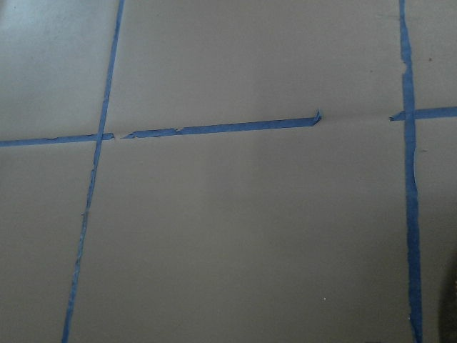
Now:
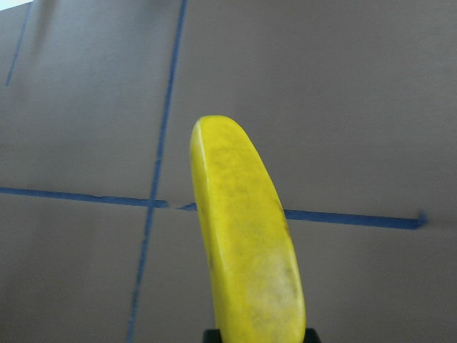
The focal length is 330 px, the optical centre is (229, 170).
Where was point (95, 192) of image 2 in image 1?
[50, 135]
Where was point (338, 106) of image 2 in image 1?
[255, 35]
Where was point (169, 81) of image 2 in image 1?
[115, 31]
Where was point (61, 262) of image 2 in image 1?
[20, 200]
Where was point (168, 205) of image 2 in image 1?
[114, 136]
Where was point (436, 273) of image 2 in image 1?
[329, 157]
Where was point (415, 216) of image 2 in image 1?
[313, 115]
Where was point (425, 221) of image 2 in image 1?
[321, 118]
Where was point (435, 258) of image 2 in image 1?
[329, 145]
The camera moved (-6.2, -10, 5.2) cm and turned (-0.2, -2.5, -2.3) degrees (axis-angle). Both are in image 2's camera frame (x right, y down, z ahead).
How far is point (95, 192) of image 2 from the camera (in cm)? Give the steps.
Match in image 1: (50, 135)
Lens distortion: small
Corrected for the turn = (50, 135) rotated by (0.2, 2.5, 2.3) degrees = (70, 128)
Parallax in y = 128 - 192 = -64 px
Pixels from centre = 128 - 170 = -42 px
Depth = (focal length * move down - pixels from centre * move ahead) / parallax = (330 * (-10) - (-42) * 5.2) / (-64) = (-3300 - (-218.4)) / (-64) = -3081.6 / (-64) = 48.1 cm
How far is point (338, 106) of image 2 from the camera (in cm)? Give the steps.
Match in image 1: (255, 35)
Lens distortion: small
Corrected for the turn = (255, 35) rotated by (0.2, 2.5, 2.3) degrees = (275, 34)
Parallax in y = 34 - 106 = -72 px
Pixels from centre = 34 - 170 = -136 px
Depth = (focal length * move down - pixels from centre * move ahead) / parallax = (330 * (-10) - (-136) * 5.2) / (-72) = (-3300 - (-707.2)) / (-72) = -2592.8 / (-72) = 36.0 cm
